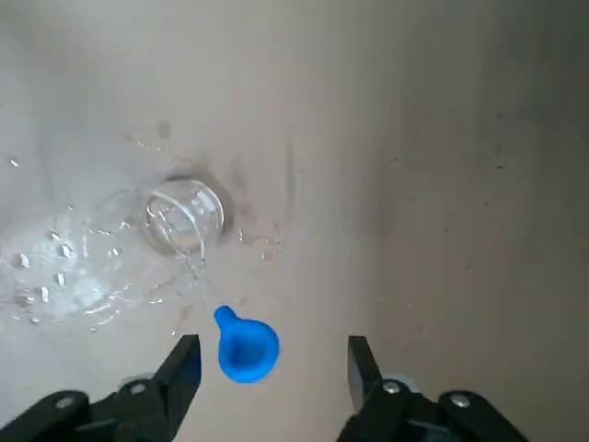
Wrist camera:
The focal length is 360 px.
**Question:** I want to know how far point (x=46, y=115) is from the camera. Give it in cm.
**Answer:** approx. 36 cm

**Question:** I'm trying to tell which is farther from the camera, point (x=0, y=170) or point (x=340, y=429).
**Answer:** point (x=340, y=429)

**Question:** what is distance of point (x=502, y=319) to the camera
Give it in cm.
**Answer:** approx. 43 cm

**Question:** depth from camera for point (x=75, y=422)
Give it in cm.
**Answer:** approx. 10 cm

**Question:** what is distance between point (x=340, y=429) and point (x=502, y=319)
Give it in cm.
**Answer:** approx. 25 cm

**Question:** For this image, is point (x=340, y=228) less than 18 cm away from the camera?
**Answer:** no

